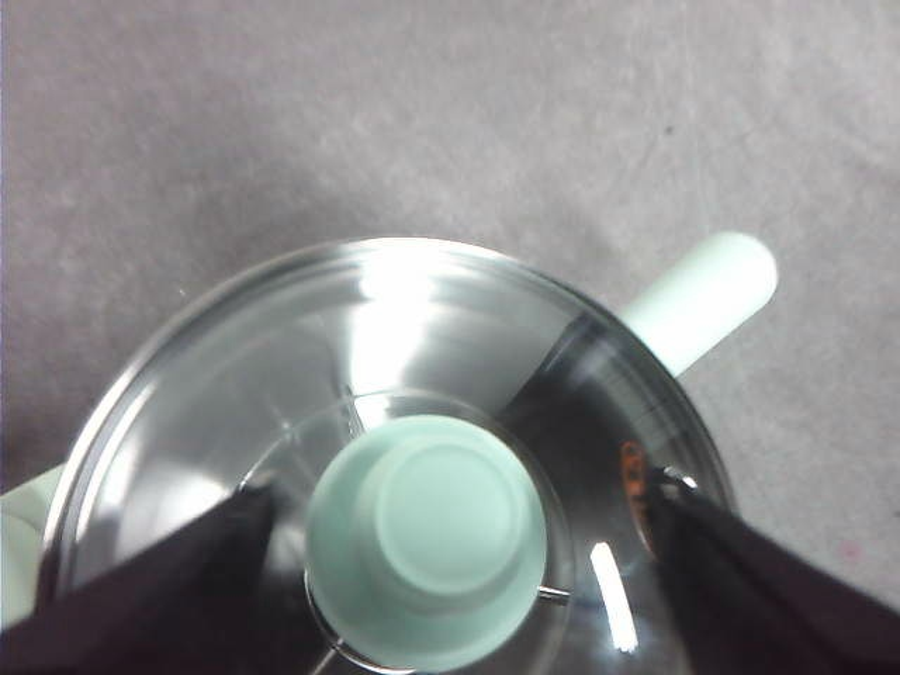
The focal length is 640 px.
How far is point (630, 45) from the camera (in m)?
0.42
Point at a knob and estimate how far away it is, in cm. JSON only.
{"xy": [425, 537], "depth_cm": 10.7}
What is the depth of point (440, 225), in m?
0.35
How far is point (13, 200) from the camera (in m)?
0.32
